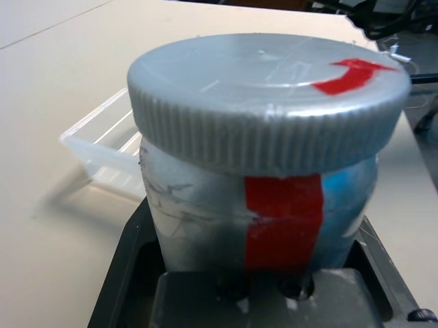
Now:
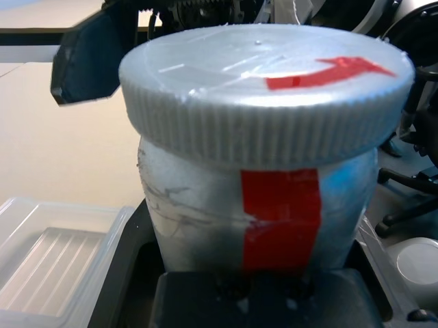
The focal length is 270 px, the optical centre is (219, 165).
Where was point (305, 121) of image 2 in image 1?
moved
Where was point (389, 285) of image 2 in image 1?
on the gripper
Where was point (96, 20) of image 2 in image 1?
out of view
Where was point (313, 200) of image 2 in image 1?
on the gripper
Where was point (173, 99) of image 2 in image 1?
moved
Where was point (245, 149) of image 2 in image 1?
moved
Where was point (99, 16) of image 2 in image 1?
out of view
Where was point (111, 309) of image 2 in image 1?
on the gripper
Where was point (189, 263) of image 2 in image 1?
on the gripper
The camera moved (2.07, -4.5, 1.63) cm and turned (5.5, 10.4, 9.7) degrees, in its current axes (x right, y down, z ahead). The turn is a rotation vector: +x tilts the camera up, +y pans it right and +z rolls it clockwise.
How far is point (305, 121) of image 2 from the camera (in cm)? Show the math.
In image 1: it moved, so can't triangulate
Estimated depth ≈ 4.5 cm
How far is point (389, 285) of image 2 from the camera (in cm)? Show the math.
In image 1: it moves with the camera, so can't triangulate
Estimated depth ≈ 7.0 cm
